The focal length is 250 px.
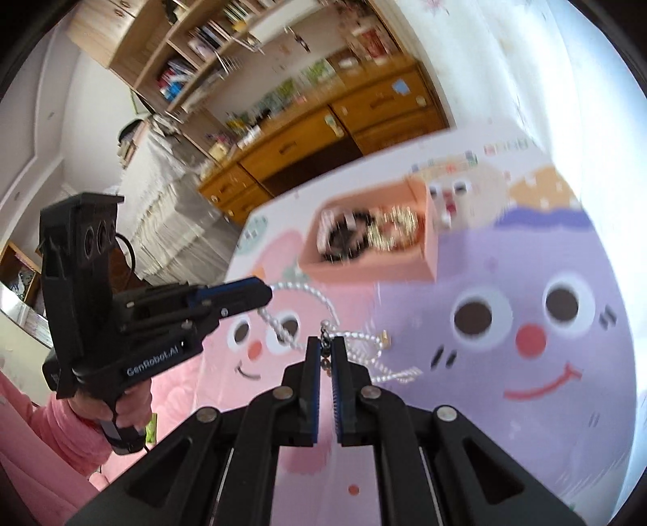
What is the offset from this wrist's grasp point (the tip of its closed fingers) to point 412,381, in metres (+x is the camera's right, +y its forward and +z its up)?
(0.084, 0.086, -0.063)

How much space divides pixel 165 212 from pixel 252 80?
921mm

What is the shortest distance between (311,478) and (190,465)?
242 mm

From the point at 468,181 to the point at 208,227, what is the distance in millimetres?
1350

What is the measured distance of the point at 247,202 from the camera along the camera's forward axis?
119.1cm

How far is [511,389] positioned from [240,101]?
5.442ft

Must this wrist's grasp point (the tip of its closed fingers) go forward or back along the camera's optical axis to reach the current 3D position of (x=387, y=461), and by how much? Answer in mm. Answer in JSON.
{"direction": "back", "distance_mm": 81}

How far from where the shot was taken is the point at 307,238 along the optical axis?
0.350 m

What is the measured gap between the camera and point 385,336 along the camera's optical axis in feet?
0.837

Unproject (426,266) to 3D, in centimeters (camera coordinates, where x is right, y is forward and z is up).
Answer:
(9.9, 22.7, 1.2)

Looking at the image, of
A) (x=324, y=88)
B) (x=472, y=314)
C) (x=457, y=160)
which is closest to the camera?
(x=472, y=314)

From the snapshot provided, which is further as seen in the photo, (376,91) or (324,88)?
(324,88)

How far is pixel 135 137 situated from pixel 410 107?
1537 millimetres

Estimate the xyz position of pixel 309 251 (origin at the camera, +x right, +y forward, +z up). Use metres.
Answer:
(-0.022, 0.349, 0.038)

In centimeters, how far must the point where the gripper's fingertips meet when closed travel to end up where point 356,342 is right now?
15.3

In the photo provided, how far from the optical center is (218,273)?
1653 millimetres

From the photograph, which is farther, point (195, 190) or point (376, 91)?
point (195, 190)

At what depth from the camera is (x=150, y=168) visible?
1.097 meters

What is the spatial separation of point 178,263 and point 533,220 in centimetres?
190.2

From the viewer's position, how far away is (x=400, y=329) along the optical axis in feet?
0.823

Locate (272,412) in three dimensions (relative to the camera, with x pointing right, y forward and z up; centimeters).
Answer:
(-1.6, 6.8, -4.2)

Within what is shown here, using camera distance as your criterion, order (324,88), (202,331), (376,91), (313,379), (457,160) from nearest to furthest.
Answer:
1. (313,379)
2. (202,331)
3. (457,160)
4. (376,91)
5. (324,88)

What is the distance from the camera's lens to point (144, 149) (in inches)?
40.46

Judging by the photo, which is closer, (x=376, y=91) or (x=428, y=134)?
(x=376, y=91)

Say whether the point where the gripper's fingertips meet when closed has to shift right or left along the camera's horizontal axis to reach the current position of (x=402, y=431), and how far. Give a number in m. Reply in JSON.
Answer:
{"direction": "right", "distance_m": 0.021}

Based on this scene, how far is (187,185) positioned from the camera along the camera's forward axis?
1187 millimetres

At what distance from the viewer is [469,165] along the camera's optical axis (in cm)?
29.7
